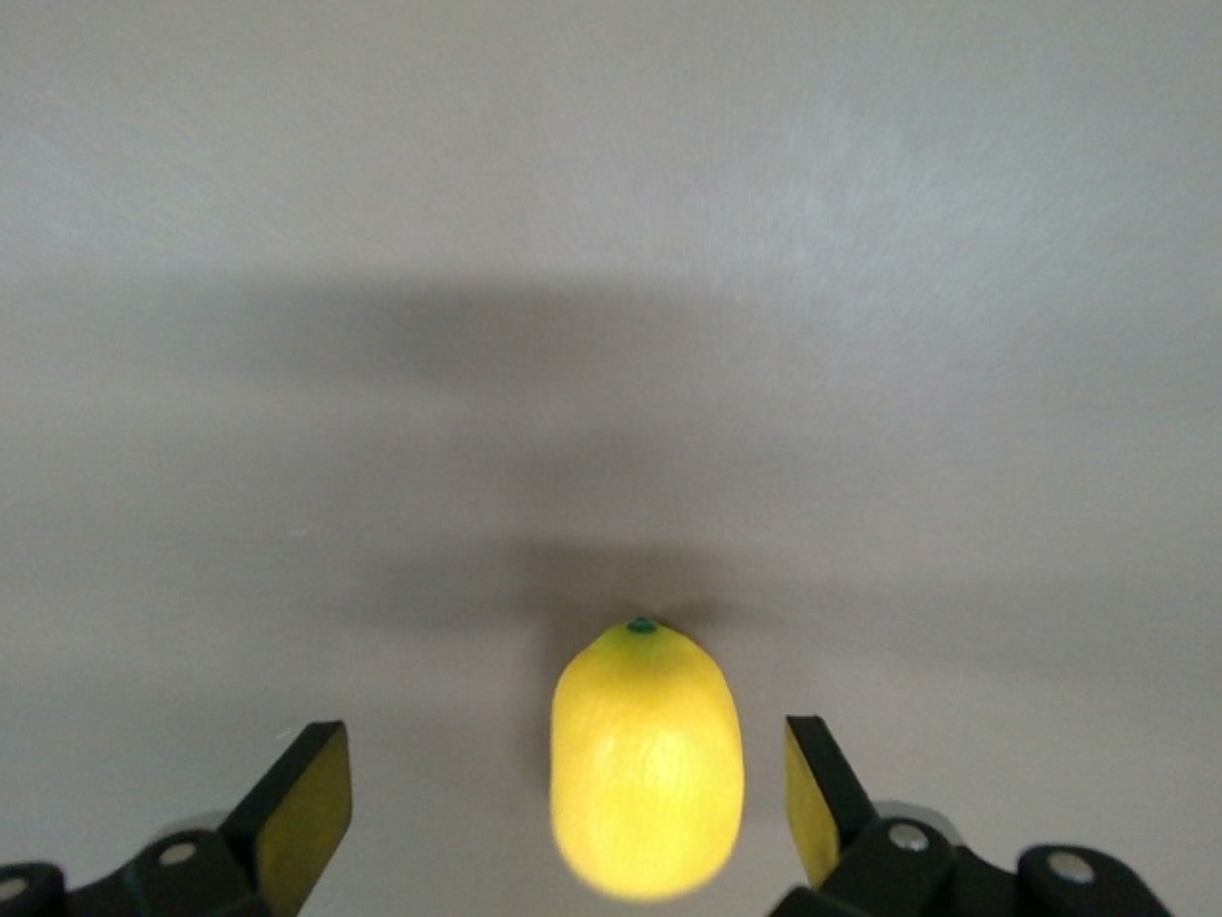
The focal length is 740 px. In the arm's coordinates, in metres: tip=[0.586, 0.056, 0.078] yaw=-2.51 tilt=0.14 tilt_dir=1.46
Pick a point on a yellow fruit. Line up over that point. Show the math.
Yellow fruit: at (646, 740)
Going straight down, the gripper lands at: (605, 583)
Gap right in the picture ≈ 0.016 m
Gap up in the picture ≈ -0.024 m
Picture right, in the arm's axes = (cos(yaw), sin(yaw)) = (cos(-2.51), sin(-2.51)) = (-0.807, -0.590)
Picture up, in the arm's axes = (-sin(yaw), cos(yaw)) = (0.590, -0.807)
Move = gap right × picture right + gap up × picture up = 0.016 × (-0.807, -0.590) + (-0.024) × (0.590, -0.807) = (-0.027, 0.010) m
Goal = tip + move = (0.586, 0.056) + (-0.027, 0.010) = (0.559, 0.066) m
Length of the move = √((-0.027)² + 0.010²) = 0.029 m
Lined up before moving (within 0.02 m)? 0.029 ≥ 0.02, so no
